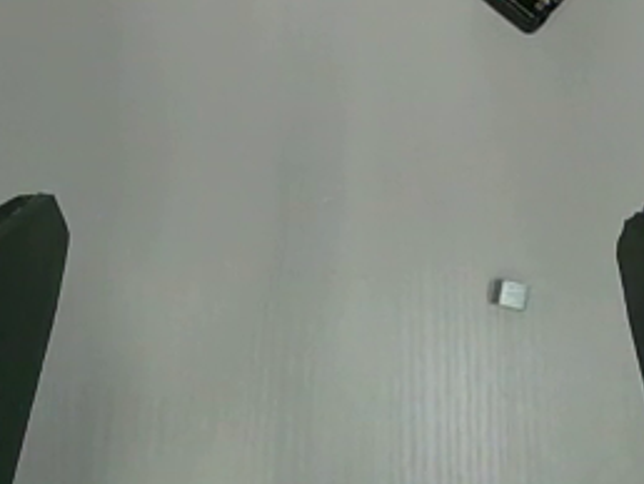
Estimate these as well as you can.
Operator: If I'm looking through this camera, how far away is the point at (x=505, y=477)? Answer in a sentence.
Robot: I'd say 401 millimeters.
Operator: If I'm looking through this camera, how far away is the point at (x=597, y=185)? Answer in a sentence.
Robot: I'd say 420 millimeters.
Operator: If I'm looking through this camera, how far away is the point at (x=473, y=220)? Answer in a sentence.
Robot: I'd say 405 millimeters.
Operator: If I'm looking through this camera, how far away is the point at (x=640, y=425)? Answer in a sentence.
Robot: I'd say 416 millimeters.
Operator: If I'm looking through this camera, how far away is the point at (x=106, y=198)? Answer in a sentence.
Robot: I'd say 370 millimeters.
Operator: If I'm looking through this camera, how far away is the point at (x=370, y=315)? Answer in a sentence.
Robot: I'd say 392 millimeters.
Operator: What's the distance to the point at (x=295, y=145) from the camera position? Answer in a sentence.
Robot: It's about 389 millimeters away.
